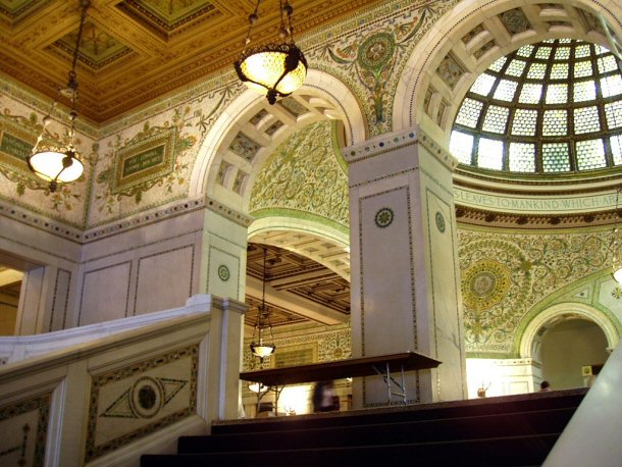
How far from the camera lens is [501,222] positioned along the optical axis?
49.7ft

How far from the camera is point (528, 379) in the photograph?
1465 cm

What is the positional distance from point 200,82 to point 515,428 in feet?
25.2

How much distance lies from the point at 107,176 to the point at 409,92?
517 centimetres

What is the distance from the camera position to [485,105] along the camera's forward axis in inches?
622

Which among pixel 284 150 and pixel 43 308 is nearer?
pixel 43 308

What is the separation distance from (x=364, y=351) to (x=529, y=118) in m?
10.4

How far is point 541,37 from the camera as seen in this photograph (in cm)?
820

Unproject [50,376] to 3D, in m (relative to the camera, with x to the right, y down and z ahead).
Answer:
(-1.59, 0.88, 4.37)

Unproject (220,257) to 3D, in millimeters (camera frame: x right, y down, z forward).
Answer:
(-1224, 325, 9695)

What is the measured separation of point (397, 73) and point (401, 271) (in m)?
2.38

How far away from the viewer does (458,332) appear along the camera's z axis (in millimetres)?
7602

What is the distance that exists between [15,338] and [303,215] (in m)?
6.34

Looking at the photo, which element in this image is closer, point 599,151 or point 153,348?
point 153,348

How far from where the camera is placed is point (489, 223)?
15.1m

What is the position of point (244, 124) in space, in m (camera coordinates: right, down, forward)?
(-0.92, -1.49, 9.82)

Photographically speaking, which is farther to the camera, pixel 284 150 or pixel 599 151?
pixel 599 151

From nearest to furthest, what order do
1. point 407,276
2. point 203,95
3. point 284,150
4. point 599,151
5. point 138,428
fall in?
point 138,428
point 407,276
point 203,95
point 284,150
point 599,151

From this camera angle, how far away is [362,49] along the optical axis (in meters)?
8.66

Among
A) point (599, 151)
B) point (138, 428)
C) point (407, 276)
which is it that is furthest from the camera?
point (599, 151)

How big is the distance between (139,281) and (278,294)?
881 centimetres

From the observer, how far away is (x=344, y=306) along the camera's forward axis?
774 inches

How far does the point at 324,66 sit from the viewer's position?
29.3 feet
